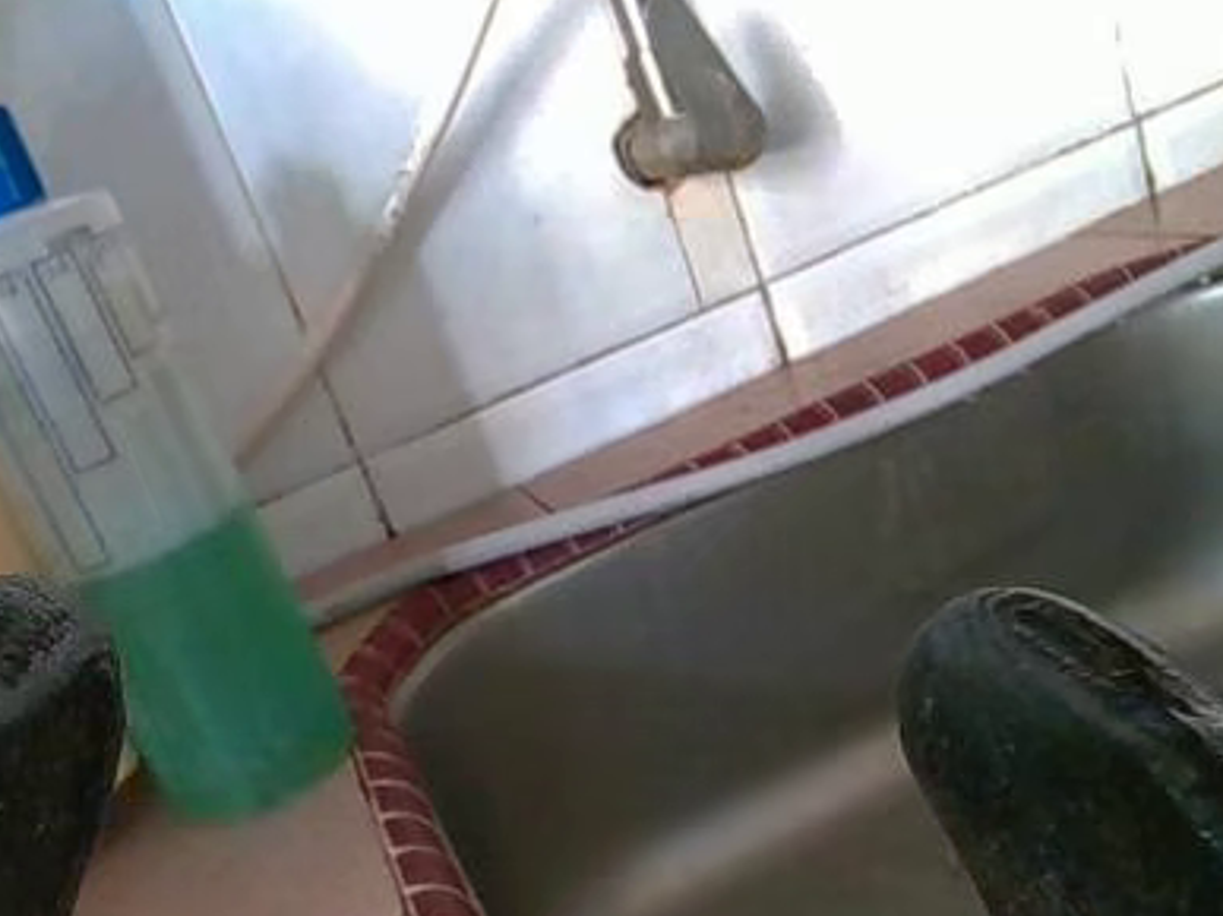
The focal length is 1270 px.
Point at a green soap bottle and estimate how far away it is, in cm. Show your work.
Pixel: (36, 311)
Edge pixels: (6, 490), (190, 398)
Size in the image = √((190 − 6)² + (490 − 398)²) = 206 px
Real size ≈ 5.4 cm
Distance from the camera = focal length × real size / size in the image = 1270 × 5.4 / 206 = 33.3 cm
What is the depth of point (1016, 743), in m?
0.085
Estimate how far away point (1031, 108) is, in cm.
57.2
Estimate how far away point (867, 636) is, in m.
0.514
